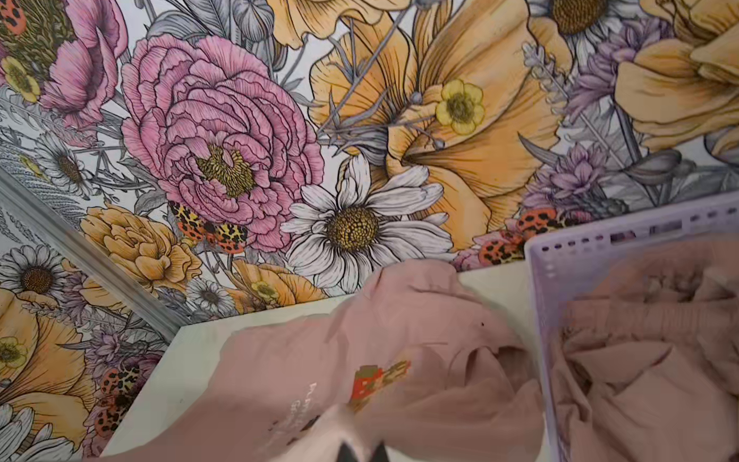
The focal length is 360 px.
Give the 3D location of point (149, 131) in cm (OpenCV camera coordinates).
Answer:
(-35.5, -14.7, 57.6)

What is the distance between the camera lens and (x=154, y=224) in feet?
2.348

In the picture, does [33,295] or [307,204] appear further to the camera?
[33,295]

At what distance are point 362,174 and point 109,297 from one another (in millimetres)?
721

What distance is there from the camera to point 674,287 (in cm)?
39.3

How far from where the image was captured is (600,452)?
0.277 metres

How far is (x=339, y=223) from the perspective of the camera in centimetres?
61.0

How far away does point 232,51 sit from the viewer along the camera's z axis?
47.2 centimetres

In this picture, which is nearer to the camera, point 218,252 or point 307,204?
point 307,204

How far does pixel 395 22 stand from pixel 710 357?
1.392 ft

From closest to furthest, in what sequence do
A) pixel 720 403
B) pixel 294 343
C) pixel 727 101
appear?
pixel 720 403
pixel 727 101
pixel 294 343

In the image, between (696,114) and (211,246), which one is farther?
(211,246)

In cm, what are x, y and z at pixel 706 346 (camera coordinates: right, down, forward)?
(29.1, 9.4, 31.0)

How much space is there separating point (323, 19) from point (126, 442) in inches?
32.18

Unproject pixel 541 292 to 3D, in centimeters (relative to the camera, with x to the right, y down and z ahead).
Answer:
(21.1, 7.3, 44.2)

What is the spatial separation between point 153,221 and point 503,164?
2.146ft

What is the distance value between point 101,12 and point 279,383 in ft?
1.843

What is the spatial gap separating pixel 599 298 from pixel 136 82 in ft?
2.196

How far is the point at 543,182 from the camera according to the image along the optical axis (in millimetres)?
493

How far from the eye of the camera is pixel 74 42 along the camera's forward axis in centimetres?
51.0

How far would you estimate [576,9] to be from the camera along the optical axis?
37.5cm

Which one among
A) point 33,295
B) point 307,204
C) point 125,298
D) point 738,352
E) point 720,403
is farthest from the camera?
point 125,298

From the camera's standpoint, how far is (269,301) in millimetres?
799
